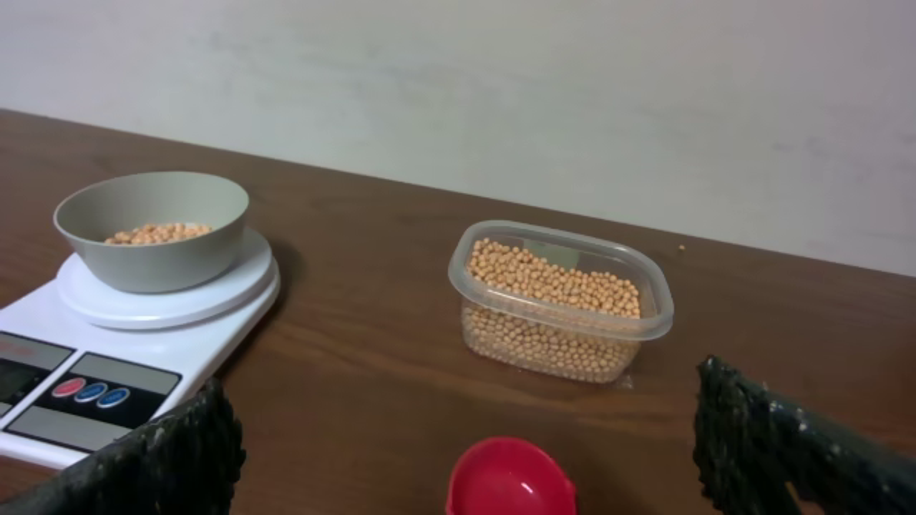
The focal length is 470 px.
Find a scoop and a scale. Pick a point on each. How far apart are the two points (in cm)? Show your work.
Scoop: at (510, 481), depth ~ 25.3 cm
Scale: at (112, 352), depth ~ 28.7 cm
Gap across the image ~ 25.2 cm
Depth gap = 28.7 - 25.3 = 3.4 cm
Straight-line distance = sqrt(gap across the image**2 + depth gap**2) = sqrt(25.2**2 + 3.4**2) = 25.4 cm
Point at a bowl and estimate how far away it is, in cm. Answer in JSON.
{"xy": [158, 198], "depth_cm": 37.0}
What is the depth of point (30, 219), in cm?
44.3
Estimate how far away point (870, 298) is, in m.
0.518
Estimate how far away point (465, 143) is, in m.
0.593
